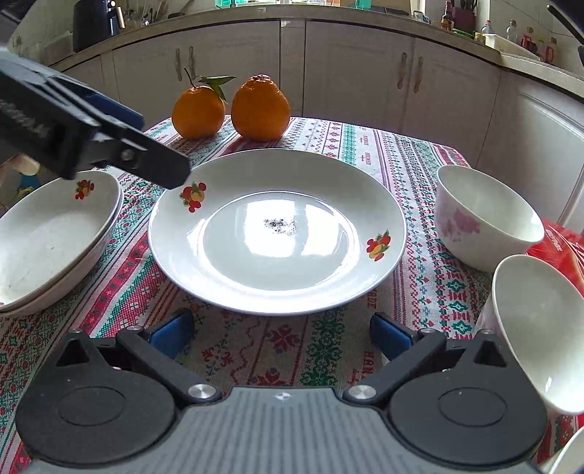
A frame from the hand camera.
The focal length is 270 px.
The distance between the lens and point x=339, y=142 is 361 mm.
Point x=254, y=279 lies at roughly 175 mm from the camera.
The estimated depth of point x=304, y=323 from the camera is 154 mm.
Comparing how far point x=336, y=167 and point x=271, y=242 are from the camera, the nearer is point x=271, y=242.
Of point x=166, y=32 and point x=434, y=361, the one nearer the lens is point x=434, y=361.
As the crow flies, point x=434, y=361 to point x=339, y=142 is 345 mm.
